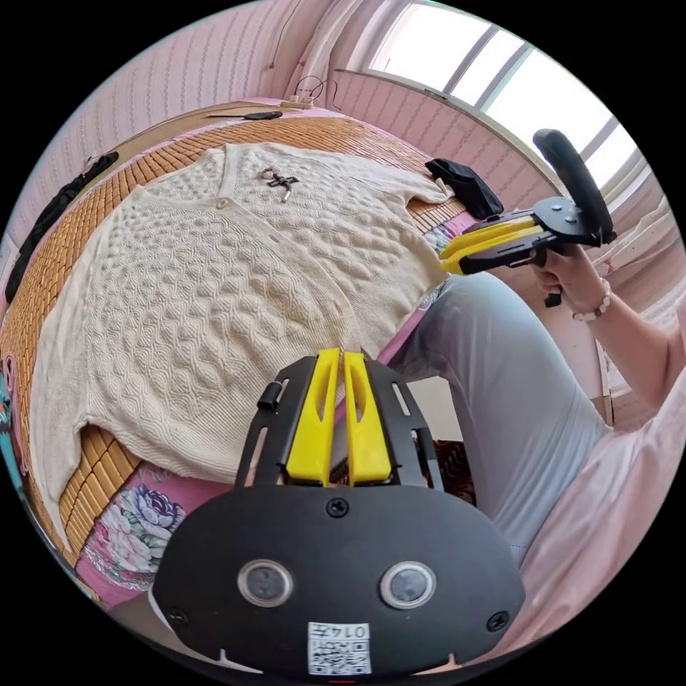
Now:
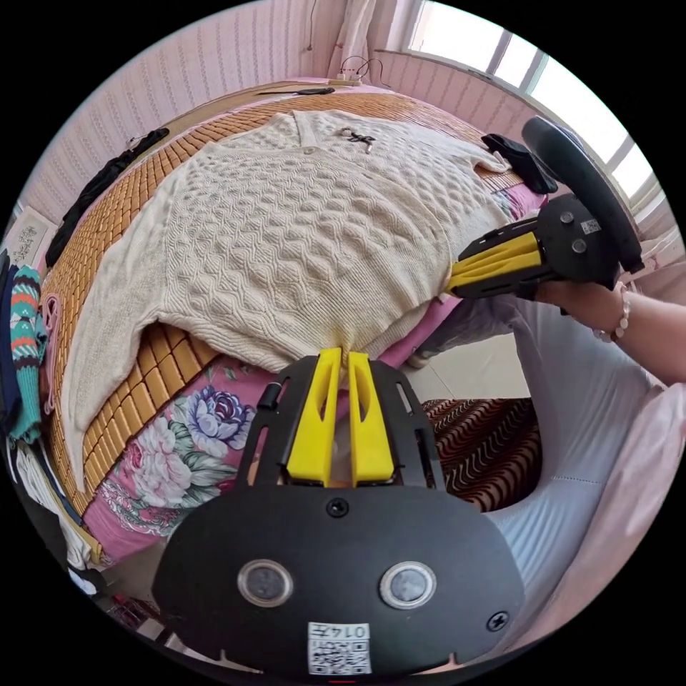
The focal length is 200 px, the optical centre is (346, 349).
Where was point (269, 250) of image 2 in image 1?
[165, 352]
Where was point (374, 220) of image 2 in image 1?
[269, 303]
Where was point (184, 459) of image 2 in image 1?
[140, 539]
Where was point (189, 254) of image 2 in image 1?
[102, 349]
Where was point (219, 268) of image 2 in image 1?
[124, 369]
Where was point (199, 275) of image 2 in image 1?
[109, 377]
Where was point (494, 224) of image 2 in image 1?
[423, 268]
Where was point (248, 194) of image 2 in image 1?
[152, 270]
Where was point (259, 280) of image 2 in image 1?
[156, 389]
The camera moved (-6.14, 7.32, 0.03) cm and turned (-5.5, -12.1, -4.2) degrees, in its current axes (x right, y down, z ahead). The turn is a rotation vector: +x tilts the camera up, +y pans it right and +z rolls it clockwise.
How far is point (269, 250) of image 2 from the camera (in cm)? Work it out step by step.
Match in image 1: (165, 352)
Lens distortion: too large to triangulate
Depth by eye ≈ 17.4 cm
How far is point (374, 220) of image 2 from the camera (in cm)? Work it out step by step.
Match in image 1: (269, 303)
Lens distortion: too large to triangulate
Depth by eye ≈ 18.9 cm
